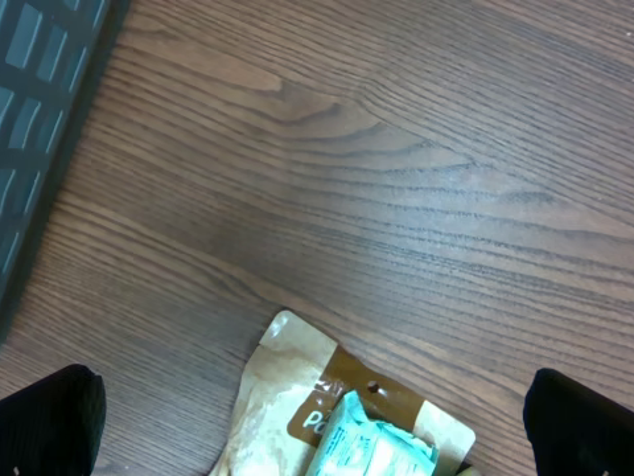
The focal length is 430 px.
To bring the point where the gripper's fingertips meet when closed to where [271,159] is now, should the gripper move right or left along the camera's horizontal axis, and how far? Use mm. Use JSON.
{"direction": "left", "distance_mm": 26}

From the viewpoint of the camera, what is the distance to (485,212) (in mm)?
278

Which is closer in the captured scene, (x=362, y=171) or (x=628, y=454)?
(x=628, y=454)

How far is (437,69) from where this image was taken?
0.892 feet

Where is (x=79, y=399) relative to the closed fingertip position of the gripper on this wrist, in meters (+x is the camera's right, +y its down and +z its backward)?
(-0.048, 0.001, 0.004)

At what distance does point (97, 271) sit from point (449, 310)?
234mm

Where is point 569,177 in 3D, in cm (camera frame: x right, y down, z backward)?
(16.1, -3.8, -27.6)

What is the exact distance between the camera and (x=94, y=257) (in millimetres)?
280

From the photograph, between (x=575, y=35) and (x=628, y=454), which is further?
(x=575, y=35)

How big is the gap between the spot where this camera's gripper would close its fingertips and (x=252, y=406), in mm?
187

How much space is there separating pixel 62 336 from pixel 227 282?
120 millimetres

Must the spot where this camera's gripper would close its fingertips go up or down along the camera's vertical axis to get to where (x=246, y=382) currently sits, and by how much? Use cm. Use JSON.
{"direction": "down", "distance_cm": 5.8}

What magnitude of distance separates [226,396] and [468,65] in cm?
26.6

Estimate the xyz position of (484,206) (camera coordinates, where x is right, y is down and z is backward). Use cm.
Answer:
(10.7, -2.0, -27.7)

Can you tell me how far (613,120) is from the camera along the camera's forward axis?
0.899 feet

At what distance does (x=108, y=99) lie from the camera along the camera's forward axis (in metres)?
0.273

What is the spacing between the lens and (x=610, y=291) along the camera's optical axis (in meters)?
0.281

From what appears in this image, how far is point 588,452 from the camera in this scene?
7.2cm

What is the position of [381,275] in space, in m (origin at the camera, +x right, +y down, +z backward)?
(0.041, 0.024, -0.280)

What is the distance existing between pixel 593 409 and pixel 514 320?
22.4 cm

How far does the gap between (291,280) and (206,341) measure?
70 mm

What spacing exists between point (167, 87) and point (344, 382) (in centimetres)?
21.9

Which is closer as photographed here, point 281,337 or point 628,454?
point 628,454

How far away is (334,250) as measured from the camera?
0.279m

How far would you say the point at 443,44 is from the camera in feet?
0.890
